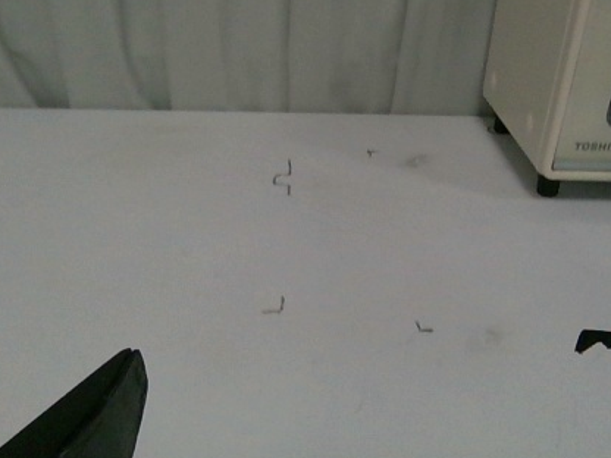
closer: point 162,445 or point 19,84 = Point 162,445
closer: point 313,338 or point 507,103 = Point 313,338
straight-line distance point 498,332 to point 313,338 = 122 mm
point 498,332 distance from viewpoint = 382 mm
